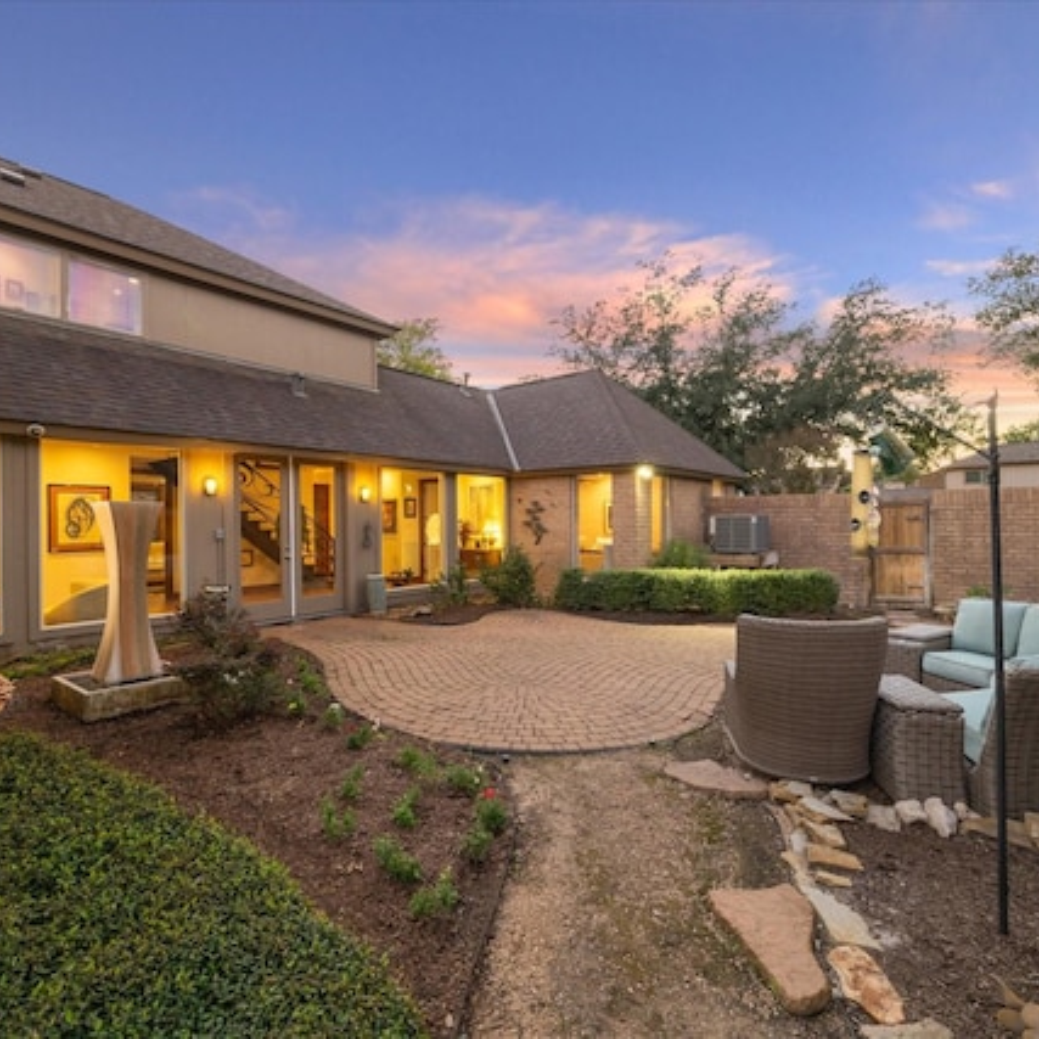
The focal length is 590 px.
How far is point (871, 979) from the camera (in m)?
2.174
